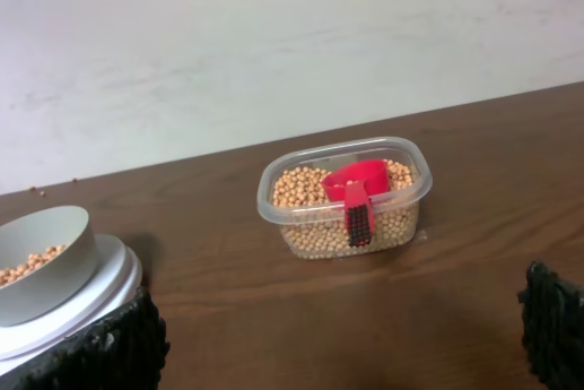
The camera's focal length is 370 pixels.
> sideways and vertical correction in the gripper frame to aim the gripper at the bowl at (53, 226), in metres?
left by 0.279 m / down by 0.118 m
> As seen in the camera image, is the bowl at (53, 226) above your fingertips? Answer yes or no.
yes
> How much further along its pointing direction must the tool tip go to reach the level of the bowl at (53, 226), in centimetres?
24.0 cm
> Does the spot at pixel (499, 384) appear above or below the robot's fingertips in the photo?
below
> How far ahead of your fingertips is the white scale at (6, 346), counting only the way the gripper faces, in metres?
0.136 m
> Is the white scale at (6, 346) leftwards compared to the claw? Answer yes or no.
yes
